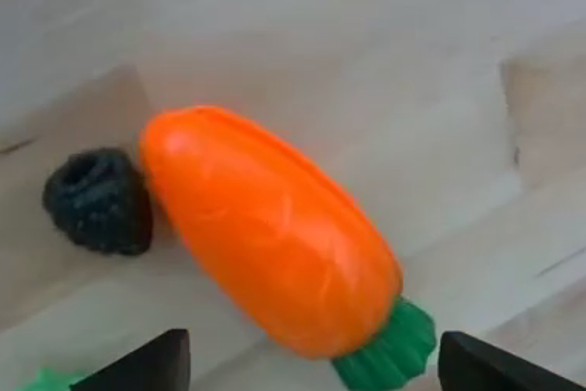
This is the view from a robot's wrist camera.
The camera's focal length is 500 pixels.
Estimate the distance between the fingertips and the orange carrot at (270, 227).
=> 29 mm.
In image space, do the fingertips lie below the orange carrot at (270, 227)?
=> Yes.
